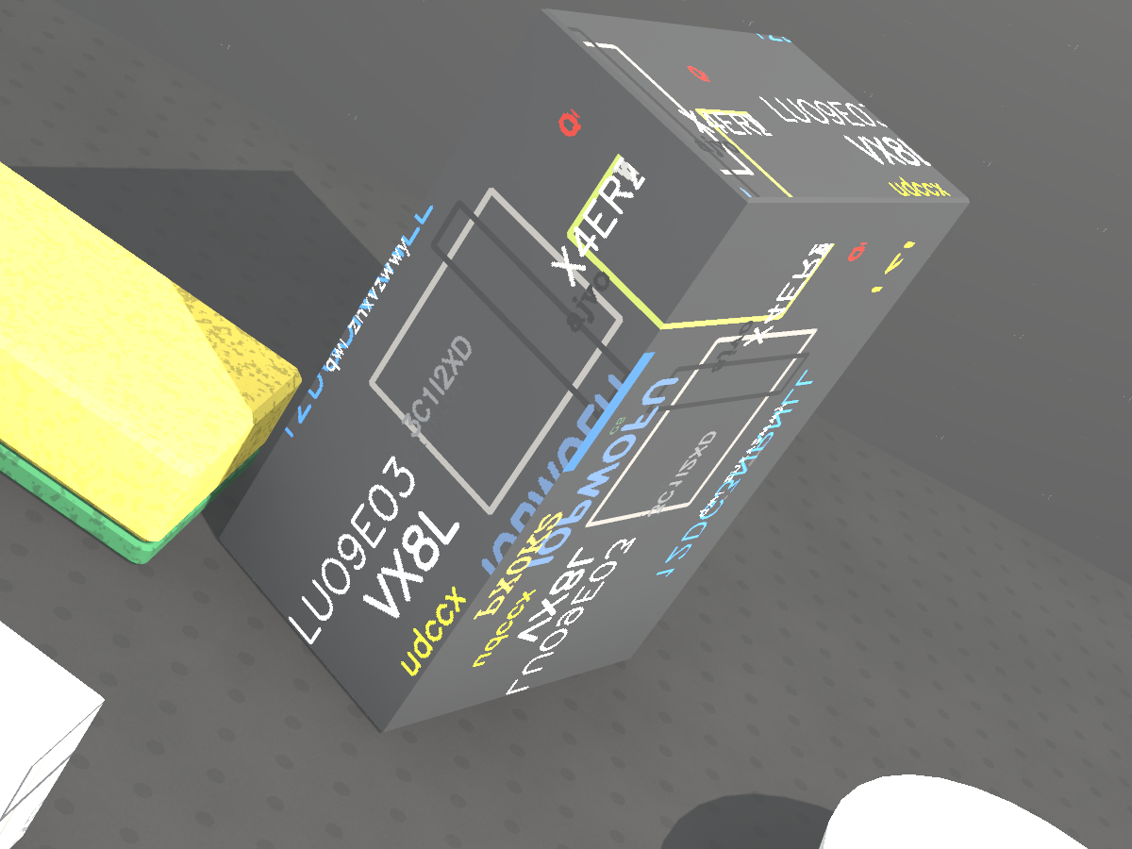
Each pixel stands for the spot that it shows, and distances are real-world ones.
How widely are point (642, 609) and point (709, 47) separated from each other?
145 mm

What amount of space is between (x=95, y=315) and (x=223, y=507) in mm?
56

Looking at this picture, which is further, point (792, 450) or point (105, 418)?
point (792, 450)

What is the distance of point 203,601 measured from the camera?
50.1 centimetres

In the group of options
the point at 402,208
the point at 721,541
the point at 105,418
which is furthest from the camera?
the point at 402,208

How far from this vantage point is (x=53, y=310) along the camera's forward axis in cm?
50.5

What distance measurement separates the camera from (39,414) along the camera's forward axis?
19.27 inches

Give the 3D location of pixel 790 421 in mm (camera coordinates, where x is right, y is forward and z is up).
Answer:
(54, 534, 1)

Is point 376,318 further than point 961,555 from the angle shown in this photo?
No

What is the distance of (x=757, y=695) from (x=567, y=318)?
0.581 feet

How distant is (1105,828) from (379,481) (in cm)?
27.1

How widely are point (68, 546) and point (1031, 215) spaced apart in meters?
0.545

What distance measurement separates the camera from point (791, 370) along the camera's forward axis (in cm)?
51.1

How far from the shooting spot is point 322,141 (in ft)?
3.024

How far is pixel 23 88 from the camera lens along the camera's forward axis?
647mm

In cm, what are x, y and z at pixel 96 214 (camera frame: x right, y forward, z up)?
(-12.9, 61.2, 5.8)

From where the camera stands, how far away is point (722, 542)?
65.8cm

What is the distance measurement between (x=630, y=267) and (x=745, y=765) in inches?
6.77

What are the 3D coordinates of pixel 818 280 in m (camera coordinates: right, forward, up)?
(0.055, 0.484, 0.031)

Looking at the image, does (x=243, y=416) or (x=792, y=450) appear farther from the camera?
(x=792, y=450)

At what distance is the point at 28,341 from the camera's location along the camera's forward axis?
0.490 m

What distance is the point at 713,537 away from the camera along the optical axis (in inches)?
21.85

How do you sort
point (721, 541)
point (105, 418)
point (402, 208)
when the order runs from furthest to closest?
point (402, 208)
point (721, 541)
point (105, 418)
